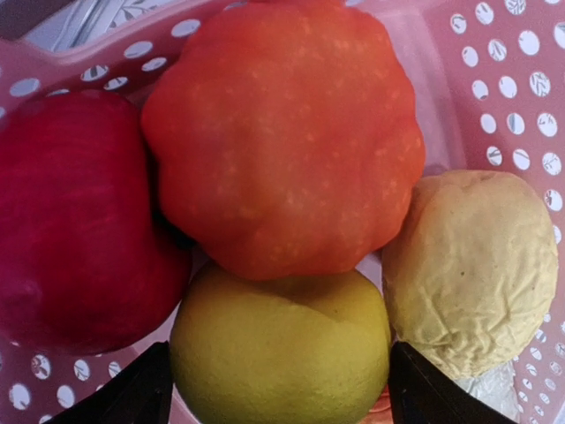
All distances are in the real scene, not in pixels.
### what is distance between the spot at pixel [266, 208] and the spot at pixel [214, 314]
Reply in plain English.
The distance from the spot at pixel [266, 208] to the spot at pixel [214, 314] is 4 centimetres.

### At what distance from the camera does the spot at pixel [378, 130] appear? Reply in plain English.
The photo places the spot at pixel [378, 130] at a depth of 7 centimetres.

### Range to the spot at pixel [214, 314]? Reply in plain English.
The camera sees the spot at pixel [214, 314] at a depth of 8 centimetres.

